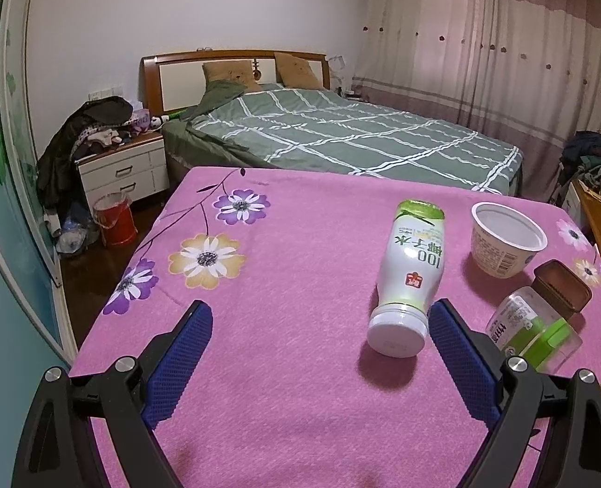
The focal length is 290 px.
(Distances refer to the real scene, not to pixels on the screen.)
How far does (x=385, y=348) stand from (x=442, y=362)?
47mm

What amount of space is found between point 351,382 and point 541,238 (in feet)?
0.815

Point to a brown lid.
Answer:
(563, 289)

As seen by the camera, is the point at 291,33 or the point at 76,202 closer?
the point at 76,202

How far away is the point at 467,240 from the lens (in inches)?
11.51

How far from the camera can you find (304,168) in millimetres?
935

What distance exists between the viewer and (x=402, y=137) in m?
1.426

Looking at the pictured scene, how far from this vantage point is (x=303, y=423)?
0.470ft

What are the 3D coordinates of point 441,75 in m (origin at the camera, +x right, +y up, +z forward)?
(1.472, 1.771, 2.372)

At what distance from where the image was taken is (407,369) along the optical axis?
0.569 feet

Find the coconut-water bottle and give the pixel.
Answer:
(411, 271)

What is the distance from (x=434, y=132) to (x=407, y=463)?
76.14 inches

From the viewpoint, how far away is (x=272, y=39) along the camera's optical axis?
6.962 feet

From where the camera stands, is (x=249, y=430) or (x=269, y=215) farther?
(x=269, y=215)

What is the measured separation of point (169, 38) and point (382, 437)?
2.360 meters

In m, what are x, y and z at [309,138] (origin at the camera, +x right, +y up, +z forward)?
(0.039, 0.490, 1.267)

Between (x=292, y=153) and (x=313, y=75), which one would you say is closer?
(x=292, y=153)

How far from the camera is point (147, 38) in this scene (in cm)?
142.5

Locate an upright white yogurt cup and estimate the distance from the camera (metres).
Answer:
(506, 243), 0.216 metres

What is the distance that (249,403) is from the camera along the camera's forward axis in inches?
6.00
